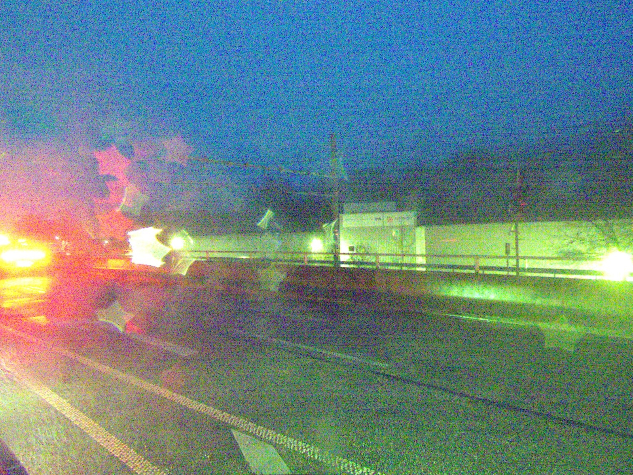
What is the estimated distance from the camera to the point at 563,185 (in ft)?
85.9

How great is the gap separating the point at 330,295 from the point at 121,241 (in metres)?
66.2

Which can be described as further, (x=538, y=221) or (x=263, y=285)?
(x=538, y=221)

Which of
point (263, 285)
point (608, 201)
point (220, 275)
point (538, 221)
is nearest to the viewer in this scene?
point (263, 285)

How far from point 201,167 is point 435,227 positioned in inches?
1181

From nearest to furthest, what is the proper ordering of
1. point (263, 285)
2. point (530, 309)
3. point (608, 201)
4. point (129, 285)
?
point (530, 309), point (263, 285), point (129, 285), point (608, 201)

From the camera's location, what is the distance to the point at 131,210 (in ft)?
223

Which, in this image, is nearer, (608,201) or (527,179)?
(527,179)

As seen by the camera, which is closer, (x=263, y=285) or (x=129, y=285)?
(x=263, y=285)

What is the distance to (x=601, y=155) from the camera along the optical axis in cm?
2567

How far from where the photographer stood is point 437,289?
8134 mm

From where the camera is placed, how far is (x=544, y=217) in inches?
1676

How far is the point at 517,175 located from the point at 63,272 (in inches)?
846

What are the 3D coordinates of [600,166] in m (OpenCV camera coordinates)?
(16.74, -4.08, 24.31)

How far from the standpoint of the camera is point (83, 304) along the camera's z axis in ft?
31.2

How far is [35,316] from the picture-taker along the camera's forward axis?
7.72 m

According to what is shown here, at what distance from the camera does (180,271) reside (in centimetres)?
1414

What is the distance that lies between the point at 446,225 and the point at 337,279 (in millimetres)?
36485

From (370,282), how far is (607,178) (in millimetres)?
21707

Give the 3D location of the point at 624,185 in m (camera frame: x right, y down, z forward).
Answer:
(17.38, -2.86, 23.32)

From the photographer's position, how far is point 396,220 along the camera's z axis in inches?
1999

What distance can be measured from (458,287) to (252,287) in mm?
5945

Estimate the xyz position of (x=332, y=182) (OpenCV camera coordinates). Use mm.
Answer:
(1216, -4112, 30441)
